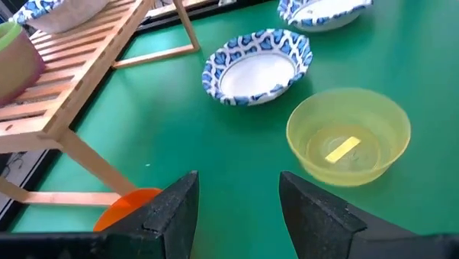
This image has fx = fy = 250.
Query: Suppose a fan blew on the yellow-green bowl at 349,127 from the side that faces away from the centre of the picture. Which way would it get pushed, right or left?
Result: left
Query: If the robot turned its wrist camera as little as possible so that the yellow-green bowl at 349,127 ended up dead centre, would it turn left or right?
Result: right
